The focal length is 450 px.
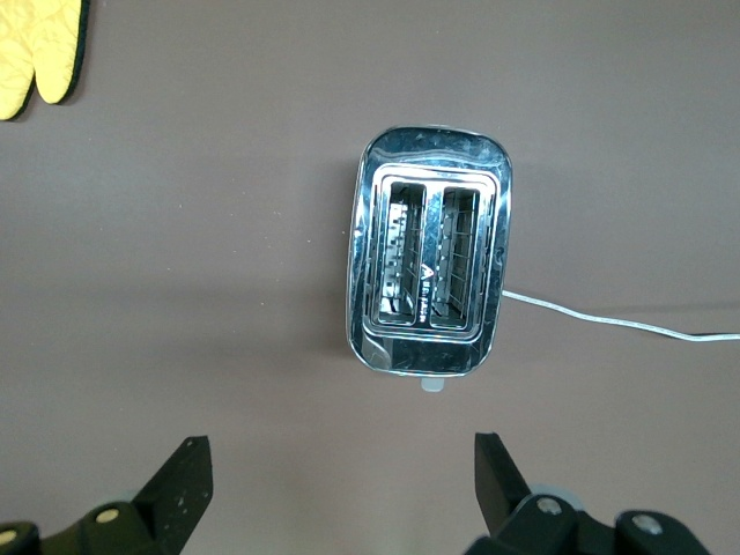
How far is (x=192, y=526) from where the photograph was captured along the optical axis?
13.4cm

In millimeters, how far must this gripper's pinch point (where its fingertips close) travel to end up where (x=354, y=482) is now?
546

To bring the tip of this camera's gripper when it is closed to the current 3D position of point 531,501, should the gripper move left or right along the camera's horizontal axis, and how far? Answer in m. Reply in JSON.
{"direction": "right", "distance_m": 0.049}

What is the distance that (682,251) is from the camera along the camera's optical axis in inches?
24.24

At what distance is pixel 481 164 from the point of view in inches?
16.74

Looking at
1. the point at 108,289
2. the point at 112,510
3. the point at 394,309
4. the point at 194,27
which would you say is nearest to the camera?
the point at 112,510

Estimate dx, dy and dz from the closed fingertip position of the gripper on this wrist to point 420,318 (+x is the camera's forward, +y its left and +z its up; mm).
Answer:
(283, -58, 21)

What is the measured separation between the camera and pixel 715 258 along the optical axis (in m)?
0.62

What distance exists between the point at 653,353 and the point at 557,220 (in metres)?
0.24

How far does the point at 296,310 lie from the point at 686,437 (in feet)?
1.95

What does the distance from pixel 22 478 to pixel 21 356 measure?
0.18 meters

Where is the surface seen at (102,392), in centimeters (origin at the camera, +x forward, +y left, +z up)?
(63.5, 38.7, -16.2)

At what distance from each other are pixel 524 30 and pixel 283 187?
14.90 inches

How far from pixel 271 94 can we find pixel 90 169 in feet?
0.87

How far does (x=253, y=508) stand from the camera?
658 mm

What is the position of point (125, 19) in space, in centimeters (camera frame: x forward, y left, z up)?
(57.8, 32.2, 34.0)

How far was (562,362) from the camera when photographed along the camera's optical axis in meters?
0.63

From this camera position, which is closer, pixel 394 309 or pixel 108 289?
pixel 394 309

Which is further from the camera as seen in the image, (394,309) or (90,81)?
(90,81)

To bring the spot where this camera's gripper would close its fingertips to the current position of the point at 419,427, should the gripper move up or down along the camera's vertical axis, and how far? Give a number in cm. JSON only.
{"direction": "down", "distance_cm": 15.4}

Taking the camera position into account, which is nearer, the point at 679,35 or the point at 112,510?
the point at 112,510

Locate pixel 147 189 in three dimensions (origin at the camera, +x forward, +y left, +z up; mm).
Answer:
(603, 305, 122)

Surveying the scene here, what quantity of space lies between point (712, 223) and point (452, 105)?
15.54 inches

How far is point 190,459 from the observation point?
0.13m

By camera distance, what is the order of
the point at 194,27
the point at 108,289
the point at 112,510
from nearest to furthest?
the point at 112,510 → the point at 194,27 → the point at 108,289

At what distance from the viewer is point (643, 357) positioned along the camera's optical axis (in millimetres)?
633

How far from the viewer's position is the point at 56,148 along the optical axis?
1.954ft
